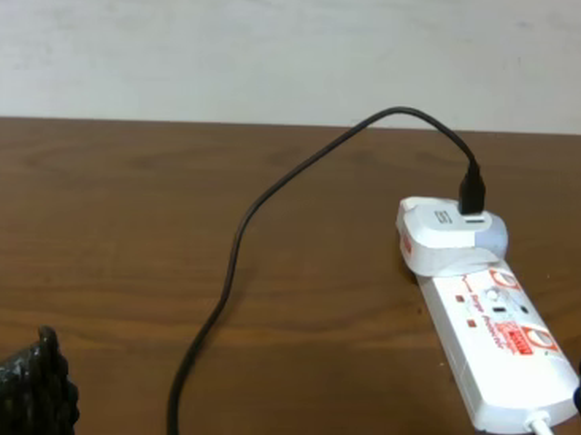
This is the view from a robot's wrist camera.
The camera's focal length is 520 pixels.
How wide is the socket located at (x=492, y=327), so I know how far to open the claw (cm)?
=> 6.5 cm
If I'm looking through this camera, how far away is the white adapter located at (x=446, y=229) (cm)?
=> 33.7 cm
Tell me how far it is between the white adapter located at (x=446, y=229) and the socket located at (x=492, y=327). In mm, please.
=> 68 mm
